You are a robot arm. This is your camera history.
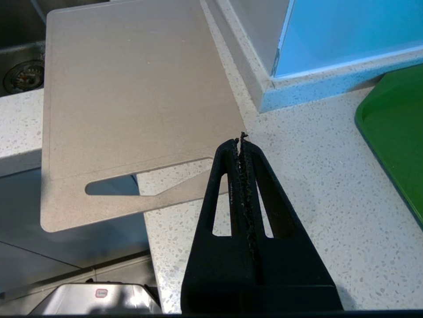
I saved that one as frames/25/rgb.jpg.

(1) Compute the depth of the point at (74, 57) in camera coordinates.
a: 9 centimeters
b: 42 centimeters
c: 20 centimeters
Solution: b
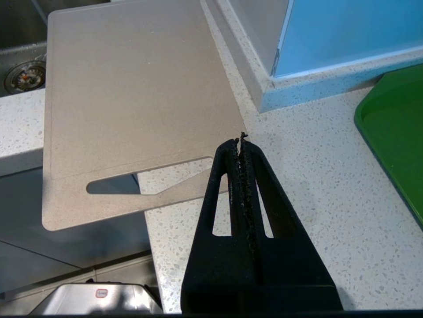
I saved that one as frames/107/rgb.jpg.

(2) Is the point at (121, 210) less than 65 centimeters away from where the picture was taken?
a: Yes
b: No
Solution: a
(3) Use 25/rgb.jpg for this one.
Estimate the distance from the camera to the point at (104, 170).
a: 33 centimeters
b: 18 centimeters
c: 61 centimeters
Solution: a
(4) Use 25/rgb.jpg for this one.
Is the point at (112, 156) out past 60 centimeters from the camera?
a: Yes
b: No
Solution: b
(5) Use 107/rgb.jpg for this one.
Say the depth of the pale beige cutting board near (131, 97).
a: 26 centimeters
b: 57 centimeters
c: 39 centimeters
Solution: c
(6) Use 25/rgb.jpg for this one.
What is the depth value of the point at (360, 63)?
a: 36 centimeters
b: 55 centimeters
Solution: a
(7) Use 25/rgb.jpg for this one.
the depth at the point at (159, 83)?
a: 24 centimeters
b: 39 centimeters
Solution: b
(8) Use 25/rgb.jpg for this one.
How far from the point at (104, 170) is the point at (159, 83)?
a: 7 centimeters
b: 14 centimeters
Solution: b
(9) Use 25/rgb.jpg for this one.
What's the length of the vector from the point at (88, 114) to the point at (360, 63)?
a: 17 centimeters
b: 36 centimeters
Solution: b
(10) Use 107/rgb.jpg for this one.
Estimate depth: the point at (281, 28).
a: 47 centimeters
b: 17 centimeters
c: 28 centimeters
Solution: c
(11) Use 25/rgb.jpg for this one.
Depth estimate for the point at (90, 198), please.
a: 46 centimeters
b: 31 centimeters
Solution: b
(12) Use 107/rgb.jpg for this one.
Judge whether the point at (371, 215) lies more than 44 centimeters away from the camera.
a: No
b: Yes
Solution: a
